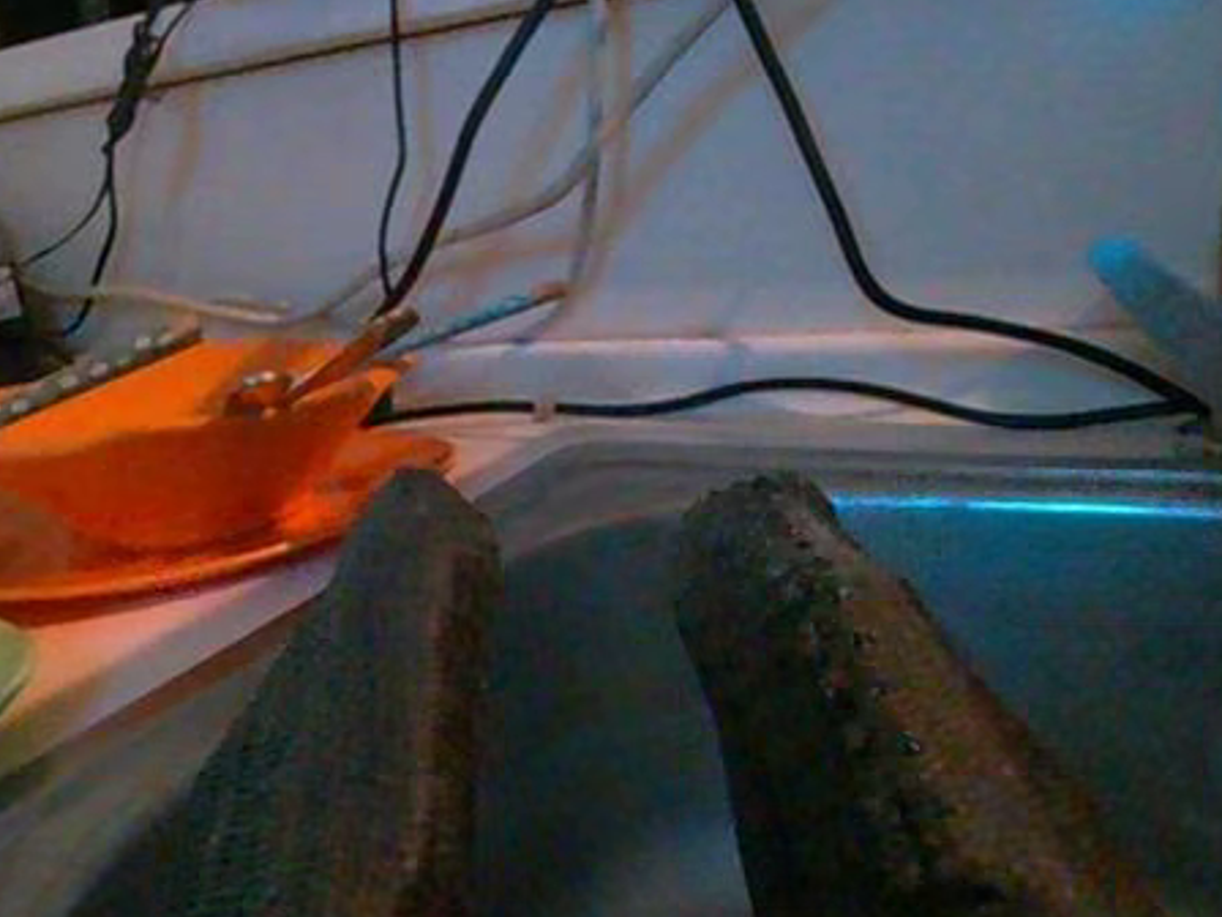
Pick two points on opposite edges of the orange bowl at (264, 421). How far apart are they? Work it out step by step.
Physical size ≈ 13.1 cm
Endpoints: (51, 512), (390, 369)
Size in the image = √((390 - 51)² + (512 - 369)²) = 368 px
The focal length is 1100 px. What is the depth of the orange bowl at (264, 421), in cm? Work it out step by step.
Distance = focal length · physical size / size in the image = 1100 · 13.1 / 368 = 39.2 cm
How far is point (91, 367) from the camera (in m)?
0.290
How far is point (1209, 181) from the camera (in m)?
0.383
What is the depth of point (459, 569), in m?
0.089
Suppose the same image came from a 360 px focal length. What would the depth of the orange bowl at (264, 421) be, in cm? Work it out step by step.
Distance = focal length · physical size / size in the image = 360 · 13.1 / 368 = 12.8 cm
